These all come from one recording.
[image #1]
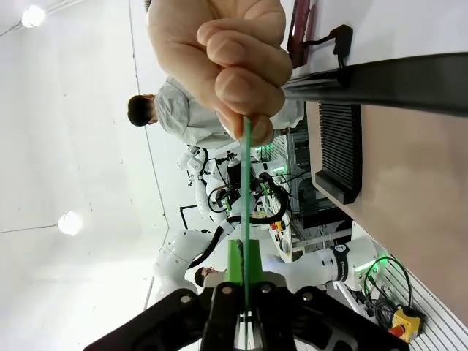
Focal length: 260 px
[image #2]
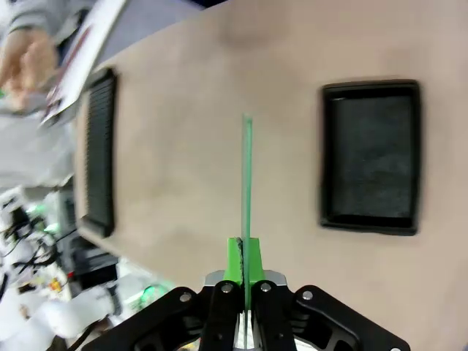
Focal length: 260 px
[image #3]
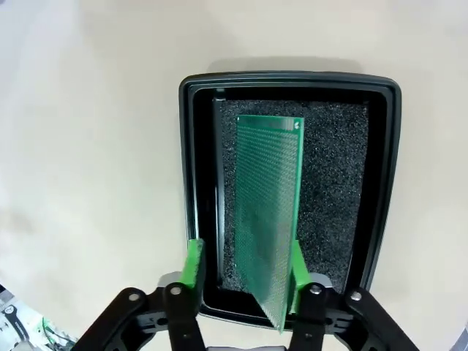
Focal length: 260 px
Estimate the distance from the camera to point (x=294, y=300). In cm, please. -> 10
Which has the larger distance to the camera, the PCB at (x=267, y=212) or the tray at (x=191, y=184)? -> tray
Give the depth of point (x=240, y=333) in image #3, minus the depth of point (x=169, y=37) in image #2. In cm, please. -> -30
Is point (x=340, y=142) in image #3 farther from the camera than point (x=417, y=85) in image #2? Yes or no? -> No.
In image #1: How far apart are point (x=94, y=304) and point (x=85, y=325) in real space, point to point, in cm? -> 48
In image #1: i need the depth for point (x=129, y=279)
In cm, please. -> 399
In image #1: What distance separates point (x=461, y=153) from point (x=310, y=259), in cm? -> 60
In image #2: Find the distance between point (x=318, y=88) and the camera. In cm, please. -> 35
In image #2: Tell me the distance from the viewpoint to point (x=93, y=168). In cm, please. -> 73
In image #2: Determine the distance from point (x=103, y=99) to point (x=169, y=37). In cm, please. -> 29
